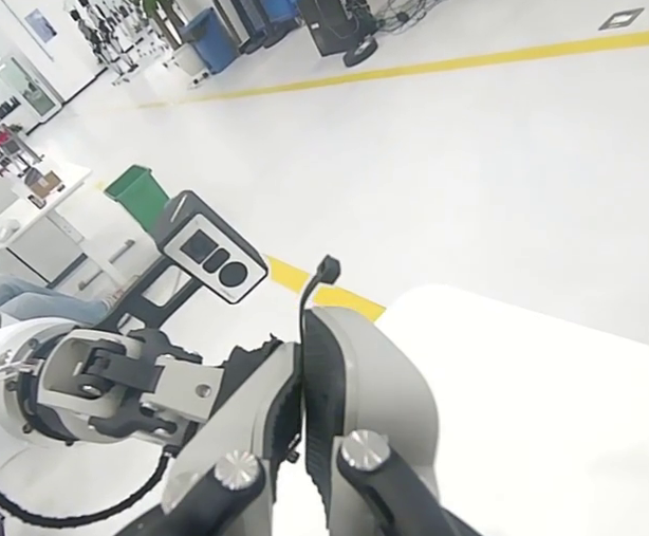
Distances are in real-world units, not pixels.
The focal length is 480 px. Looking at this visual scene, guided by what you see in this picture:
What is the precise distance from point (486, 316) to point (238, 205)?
2.410 metres

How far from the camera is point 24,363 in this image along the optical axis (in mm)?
238

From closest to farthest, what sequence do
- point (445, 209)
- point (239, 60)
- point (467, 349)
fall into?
1. point (467, 349)
2. point (445, 209)
3. point (239, 60)

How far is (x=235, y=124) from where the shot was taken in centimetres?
389.6

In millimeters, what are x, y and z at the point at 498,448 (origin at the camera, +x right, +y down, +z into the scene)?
(147, 156, 387)

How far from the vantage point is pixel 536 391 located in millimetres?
413

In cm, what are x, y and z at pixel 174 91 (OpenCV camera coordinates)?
(-166.9, -188.2, 544.7)

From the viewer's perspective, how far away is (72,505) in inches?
62.57

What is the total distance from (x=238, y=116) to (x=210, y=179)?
2.957ft

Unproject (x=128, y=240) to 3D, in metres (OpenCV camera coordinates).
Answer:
(-1.290, -0.155, 3.070)

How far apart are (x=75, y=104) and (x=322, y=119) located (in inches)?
164.03

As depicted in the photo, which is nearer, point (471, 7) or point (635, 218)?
point (635, 218)

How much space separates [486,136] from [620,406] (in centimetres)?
188.3

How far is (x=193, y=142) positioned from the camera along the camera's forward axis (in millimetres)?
4081

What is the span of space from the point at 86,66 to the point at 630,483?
6843 mm

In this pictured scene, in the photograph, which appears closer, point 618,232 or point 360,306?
point 618,232

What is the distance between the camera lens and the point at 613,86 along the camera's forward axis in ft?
6.319

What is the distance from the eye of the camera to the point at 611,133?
1.744 m

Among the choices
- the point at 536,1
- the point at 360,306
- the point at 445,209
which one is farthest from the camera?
the point at 536,1

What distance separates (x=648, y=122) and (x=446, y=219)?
2.248ft

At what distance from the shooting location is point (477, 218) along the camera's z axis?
174.9 cm

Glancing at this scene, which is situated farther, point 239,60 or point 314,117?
point 239,60

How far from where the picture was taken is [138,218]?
2.513m
